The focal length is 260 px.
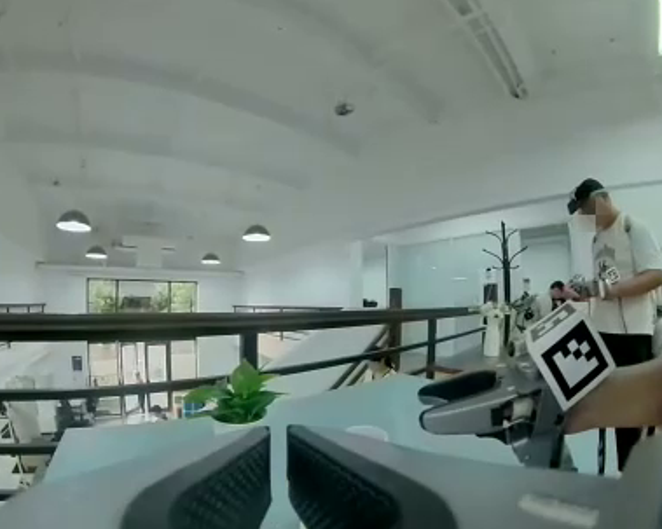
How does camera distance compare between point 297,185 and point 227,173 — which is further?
point 297,185

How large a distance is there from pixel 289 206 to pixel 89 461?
234.95 inches

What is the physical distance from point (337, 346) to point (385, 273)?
9.721ft

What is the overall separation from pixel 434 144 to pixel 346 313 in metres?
3.405

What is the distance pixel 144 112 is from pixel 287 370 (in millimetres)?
3871

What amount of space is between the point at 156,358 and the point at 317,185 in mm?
6693

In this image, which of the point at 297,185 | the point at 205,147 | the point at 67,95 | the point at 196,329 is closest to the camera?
the point at 196,329

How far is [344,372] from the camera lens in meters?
3.219

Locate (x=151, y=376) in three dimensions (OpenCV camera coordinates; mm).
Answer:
(-5292, 3300, 6197)

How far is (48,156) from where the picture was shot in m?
2.616

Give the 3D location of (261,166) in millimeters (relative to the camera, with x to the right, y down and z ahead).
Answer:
(-1241, -1852, 4710)

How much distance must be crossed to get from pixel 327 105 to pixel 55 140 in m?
3.989

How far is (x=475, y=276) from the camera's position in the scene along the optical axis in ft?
15.384

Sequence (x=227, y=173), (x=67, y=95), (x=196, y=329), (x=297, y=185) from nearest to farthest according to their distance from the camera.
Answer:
(x=196, y=329), (x=67, y=95), (x=227, y=173), (x=297, y=185)

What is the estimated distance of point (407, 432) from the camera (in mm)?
588

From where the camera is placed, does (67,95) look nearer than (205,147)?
Yes

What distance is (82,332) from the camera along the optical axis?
50.6cm

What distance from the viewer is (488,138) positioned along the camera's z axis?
3107 millimetres

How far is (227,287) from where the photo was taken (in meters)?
5.963

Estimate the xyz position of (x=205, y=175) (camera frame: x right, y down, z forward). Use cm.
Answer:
(-228.1, -174.0, 450.6)

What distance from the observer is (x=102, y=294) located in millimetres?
4454

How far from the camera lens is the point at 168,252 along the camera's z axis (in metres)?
5.193

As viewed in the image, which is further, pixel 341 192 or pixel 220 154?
pixel 341 192
